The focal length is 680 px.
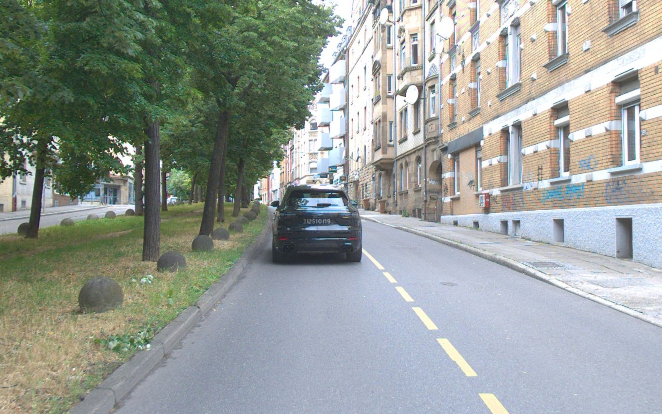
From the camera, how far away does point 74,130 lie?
1088cm

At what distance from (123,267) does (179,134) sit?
599 inches

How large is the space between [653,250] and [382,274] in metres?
5.82

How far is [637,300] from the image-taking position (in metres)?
10.2

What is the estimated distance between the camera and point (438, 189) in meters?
35.9

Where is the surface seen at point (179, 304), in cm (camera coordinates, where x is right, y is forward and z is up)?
(-186, 845, -114)

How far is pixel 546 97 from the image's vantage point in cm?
1974

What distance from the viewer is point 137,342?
644 centimetres

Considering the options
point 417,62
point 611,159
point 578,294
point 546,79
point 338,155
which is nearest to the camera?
point 578,294

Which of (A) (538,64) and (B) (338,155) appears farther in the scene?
(B) (338,155)

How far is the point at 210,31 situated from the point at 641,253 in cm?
997

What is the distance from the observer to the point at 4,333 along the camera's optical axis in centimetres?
686

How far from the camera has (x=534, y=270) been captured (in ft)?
44.8

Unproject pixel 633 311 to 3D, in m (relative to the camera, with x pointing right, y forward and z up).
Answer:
(4.25, 9.46, -1.40)

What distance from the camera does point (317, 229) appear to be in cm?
1393

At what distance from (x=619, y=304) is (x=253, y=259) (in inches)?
340

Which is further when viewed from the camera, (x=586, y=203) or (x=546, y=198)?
(x=546, y=198)

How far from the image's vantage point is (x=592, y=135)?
16889 millimetres

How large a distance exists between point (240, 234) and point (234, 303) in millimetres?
12627

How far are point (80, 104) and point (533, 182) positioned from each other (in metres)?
14.6

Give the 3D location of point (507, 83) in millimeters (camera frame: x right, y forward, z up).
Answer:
(6288, 23976, 4181)

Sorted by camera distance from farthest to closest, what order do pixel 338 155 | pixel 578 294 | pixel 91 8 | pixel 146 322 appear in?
pixel 338 155, pixel 578 294, pixel 91 8, pixel 146 322

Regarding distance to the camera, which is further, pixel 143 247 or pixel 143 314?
pixel 143 247
